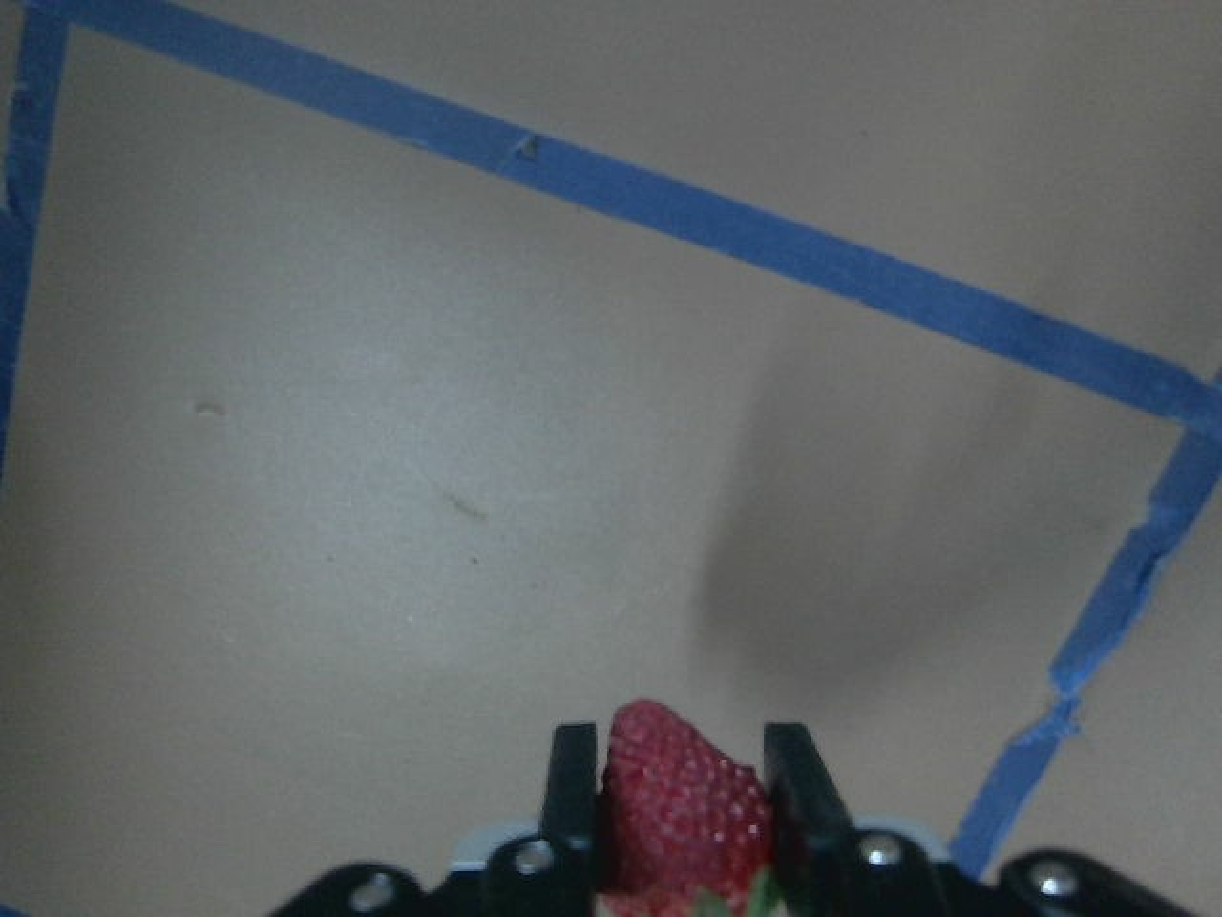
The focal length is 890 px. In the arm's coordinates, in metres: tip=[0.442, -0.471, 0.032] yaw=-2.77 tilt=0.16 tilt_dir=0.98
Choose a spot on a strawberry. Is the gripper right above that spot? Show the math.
Strawberry: at (684, 831)
Going straight down, the gripper lands at: (681, 780)
Gap right in the image ~ 0.002 m
Gap up in the image ~ 0.008 m (as if seen from straight overhead; perspective puts the point's pixel below the landing spot)
Image right, in the arm's axes = (cos(yaw), sin(yaw)) = (cos(-2.77), sin(-2.77)) = (-0.932, -0.363)
Image up, in the arm's axes = (-sin(yaw), cos(yaw)) = (0.363, -0.932)
Move = gap right * image right + gap up * image up = 0.002 * (-0.932, -0.363) + 0.008 * (0.363, -0.932) = (0.001, -0.008) m
New position = tip + move = (0.442, -0.471) + (0.001, -0.008) = (0.443, -0.479) m
Distance to move = sqrt(0.001**2 + (-0.008)**2) = 0.008 m
Lined up (within 0.02 m)? 0.008 < 0.02, so yes
